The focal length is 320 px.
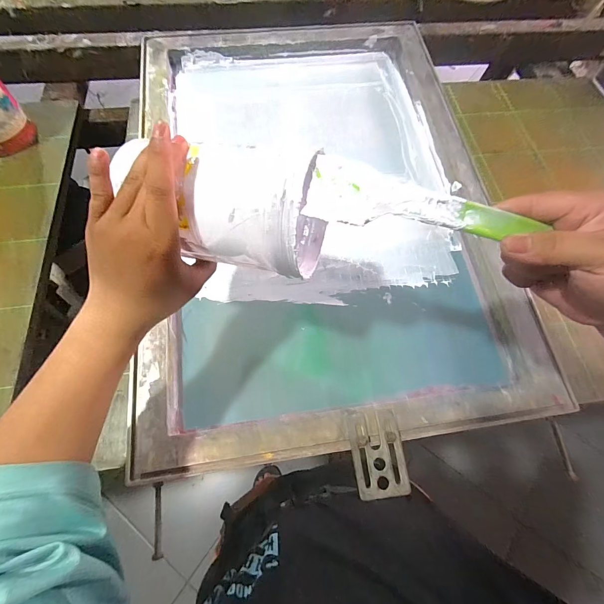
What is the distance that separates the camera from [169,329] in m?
0.375

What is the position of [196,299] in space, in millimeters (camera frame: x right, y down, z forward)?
(-133, -3, 408)

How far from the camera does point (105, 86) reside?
0.785 m

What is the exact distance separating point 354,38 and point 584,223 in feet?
1.847

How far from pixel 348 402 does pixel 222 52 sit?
23.91 inches

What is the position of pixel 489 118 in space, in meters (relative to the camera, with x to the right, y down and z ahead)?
(0.350, -0.342, 0.606)

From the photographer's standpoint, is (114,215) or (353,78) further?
(353,78)

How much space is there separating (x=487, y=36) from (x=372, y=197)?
70.8 centimetres

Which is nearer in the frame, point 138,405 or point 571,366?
point 138,405

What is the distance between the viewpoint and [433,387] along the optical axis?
38.6cm

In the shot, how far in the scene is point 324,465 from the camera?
528 millimetres

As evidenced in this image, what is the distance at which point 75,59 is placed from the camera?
57.8 cm

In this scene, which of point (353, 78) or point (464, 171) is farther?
point (353, 78)

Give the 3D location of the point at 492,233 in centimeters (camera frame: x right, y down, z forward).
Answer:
(12.1, -4.3, 20.6)

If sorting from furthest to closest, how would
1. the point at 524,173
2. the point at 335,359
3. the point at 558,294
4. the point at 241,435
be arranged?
the point at 524,173 → the point at 335,359 → the point at 241,435 → the point at 558,294

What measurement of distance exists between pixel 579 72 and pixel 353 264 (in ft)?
2.757

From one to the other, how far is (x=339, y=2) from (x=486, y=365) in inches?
31.19

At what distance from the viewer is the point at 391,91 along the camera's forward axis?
55.9 centimetres

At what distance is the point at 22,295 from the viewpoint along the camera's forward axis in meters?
0.418

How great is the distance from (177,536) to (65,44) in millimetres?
1314

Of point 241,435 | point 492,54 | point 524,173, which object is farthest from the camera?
point 492,54

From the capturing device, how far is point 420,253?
0.446 metres

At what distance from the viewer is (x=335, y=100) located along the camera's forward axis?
0.547 m
